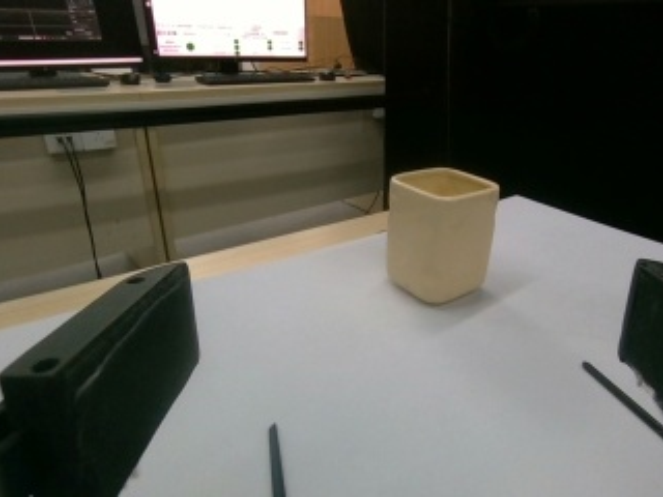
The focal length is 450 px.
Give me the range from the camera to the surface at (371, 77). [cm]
That's 183.3cm.

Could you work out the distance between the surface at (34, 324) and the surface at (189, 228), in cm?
I'd say 121.8cm.

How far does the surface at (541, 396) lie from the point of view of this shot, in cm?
Somewhere near 31.2cm.

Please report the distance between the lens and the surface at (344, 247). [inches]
21.3in from the camera.

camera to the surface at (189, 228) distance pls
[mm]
1589mm or so.

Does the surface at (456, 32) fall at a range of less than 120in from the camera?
yes

